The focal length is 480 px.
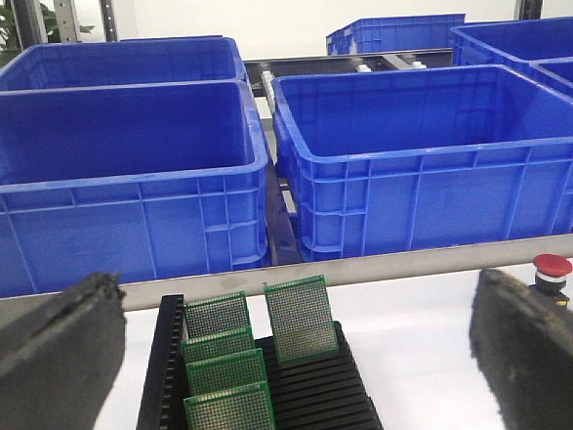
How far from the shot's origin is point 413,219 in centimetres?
61.0

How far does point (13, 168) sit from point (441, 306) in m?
0.693

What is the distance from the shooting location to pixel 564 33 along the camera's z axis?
45.31 inches

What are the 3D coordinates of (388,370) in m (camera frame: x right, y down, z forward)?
(0.102, 0.156, 0.489)

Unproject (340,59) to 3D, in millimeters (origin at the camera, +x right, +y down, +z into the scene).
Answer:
(167, -484, 1467)

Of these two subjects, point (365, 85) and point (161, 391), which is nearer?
point (161, 391)

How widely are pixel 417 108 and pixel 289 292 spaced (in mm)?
535

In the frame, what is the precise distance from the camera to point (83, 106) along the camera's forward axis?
0.765 m

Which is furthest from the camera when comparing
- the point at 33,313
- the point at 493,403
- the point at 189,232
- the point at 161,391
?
the point at 189,232

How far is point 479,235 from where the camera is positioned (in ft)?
2.126

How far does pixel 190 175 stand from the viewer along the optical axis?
0.522m

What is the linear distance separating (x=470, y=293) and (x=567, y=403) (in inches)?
22.09

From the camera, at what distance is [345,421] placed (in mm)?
398

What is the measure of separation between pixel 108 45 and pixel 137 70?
0.075m

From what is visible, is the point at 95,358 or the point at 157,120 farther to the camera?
the point at 157,120

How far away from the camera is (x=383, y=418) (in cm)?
43.8

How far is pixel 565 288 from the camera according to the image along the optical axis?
59.8 cm

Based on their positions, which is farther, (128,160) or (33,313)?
(128,160)

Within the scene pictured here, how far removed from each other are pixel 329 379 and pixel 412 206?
25.7cm

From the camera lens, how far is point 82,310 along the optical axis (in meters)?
0.087

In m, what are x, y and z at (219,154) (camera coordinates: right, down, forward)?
(-0.119, -0.106, 0.843)

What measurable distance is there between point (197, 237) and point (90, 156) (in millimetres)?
346

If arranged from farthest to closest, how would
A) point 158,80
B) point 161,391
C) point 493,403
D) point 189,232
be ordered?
point 158,80 → point 189,232 → point 493,403 → point 161,391
